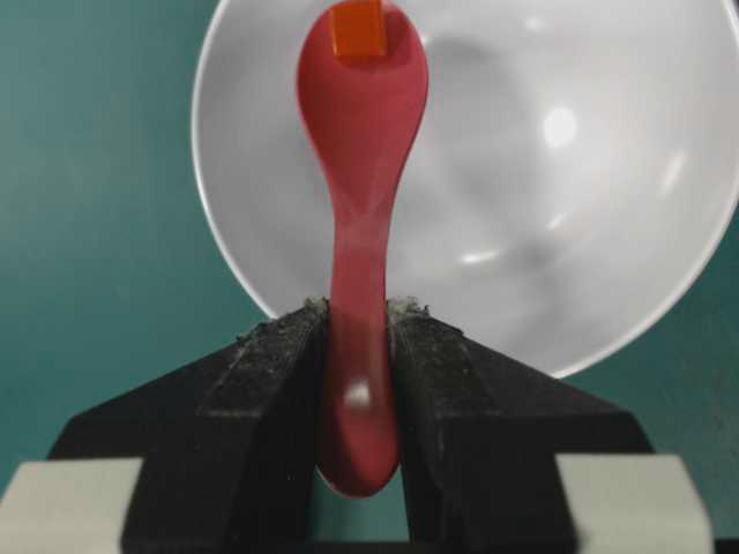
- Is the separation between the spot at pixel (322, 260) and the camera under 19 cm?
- No.
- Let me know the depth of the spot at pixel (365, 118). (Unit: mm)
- Its depth is about 174 mm.
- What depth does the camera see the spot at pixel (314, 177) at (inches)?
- The depth is 10.4 in.
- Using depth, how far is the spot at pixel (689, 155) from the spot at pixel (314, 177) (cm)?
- Best guess: 12.2 cm.
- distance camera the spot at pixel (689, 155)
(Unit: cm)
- 20.2 cm from the camera.
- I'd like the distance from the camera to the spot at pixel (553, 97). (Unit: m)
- About 0.245 m from the camera.
